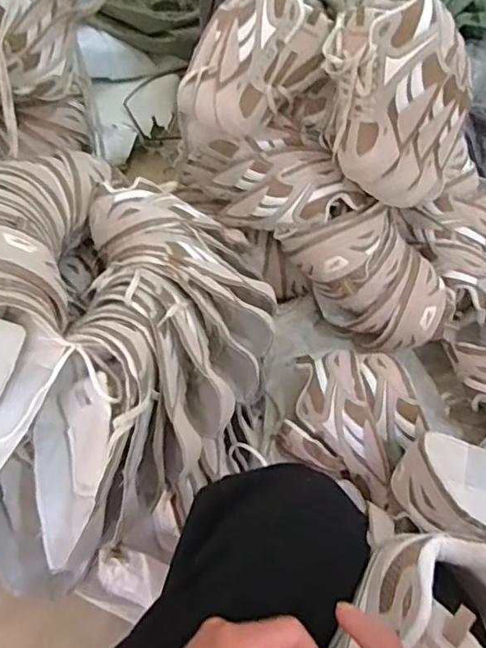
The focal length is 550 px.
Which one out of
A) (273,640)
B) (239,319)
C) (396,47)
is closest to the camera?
(273,640)

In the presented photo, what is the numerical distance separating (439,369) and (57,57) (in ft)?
2.51

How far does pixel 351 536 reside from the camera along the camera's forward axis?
0.44 metres

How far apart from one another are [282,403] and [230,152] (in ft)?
1.32

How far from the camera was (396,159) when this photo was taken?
69.0cm

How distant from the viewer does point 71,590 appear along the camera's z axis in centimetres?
77.7

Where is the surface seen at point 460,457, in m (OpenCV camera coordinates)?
(0.298, 0.178, 0.766)

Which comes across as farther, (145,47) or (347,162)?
(145,47)

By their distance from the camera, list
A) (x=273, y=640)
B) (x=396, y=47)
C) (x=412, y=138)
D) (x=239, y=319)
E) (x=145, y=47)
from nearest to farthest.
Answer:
(x=273, y=640)
(x=396, y=47)
(x=412, y=138)
(x=239, y=319)
(x=145, y=47)

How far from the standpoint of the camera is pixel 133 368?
1.988 ft

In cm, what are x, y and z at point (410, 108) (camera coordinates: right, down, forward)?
(20.6, -26.5, 64.1)

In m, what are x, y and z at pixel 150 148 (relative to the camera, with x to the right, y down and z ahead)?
(-0.210, -0.406, 1.246)

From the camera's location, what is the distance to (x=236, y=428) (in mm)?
801

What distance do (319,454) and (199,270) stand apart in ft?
1.00

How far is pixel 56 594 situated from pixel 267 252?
55.9 cm

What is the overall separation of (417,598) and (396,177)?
517 mm

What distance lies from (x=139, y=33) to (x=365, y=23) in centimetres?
84.0

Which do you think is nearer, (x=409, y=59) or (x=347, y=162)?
(x=409, y=59)

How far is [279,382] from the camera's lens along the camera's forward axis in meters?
0.88

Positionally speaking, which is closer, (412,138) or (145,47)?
(412,138)

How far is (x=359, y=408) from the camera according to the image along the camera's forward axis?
0.75m

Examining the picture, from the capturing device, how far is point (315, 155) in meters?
0.80

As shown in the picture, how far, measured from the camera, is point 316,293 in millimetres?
930
